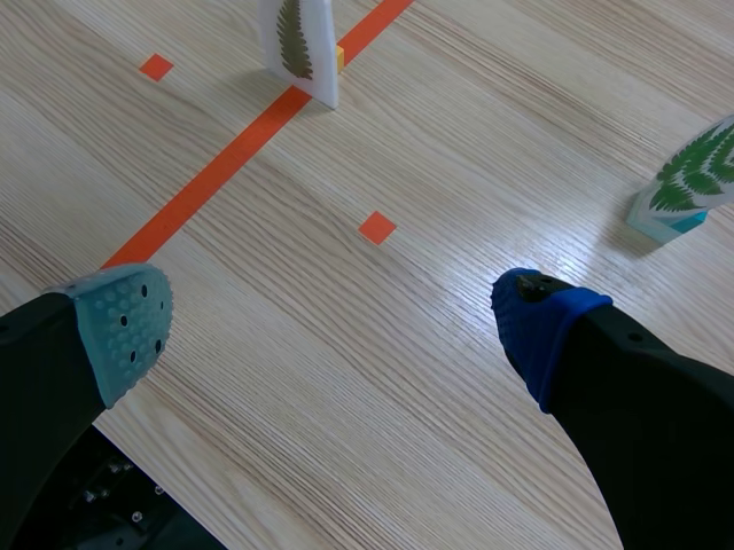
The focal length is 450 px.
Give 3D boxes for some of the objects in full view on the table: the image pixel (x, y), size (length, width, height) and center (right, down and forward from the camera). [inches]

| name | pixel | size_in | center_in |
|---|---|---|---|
| teal block | [663, 230] | [1.5, 0.7, 1.6] | [7.9, -1.6, 12.0] |

